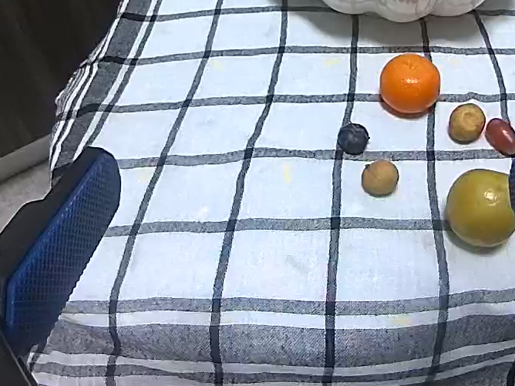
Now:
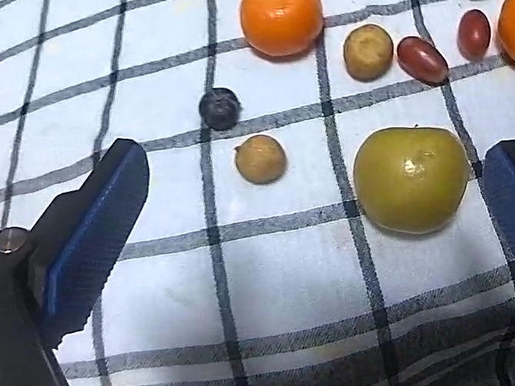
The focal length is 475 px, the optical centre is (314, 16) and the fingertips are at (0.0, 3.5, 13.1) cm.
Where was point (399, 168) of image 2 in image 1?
[482, 194]
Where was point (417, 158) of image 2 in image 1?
[496, 189]
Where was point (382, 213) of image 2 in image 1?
[462, 224]
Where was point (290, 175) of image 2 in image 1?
[398, 194]
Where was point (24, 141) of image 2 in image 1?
[182, 127]
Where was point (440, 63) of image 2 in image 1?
out of view
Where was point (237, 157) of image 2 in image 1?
[364, 172]
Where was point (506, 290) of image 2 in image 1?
out of view
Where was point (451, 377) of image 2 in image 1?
[472, 376]
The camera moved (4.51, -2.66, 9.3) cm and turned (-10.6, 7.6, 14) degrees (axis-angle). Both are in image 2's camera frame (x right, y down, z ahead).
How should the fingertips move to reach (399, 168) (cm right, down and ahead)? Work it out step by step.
Match in image 1: (482, 194)
Lens distortion: too large to triangulate
Depth by eye ≈ 17.2 cm
Right of the camera ≈ 3.2 cm
Down from the camera ≈ 5.8 cm
From the fingertips = (right, down, depth) - fingertips = (3.2, 5.8, 17.2) - (0.0, 3.5, 13.1) = (3.2, 2.3, 4.1) cm
Is that point where the fingertips would close? no
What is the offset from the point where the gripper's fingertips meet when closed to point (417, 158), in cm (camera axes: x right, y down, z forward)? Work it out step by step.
Match in image 1: (496, 189)
Lens distortion: too large to triangulate
Depth by eye ≈ 17.3 cm
Right of the camera ≈ 4.0 cm
Down from the camera ≈ 5.4 cm
From the fingertips = (right, down, depth) - fingertips = (4.0, 5.4, 17.3) - (0.0, 3.5, 13.1) = (4.0, 1.9, 4.2) cm
Is that point where the fingertips would close? no
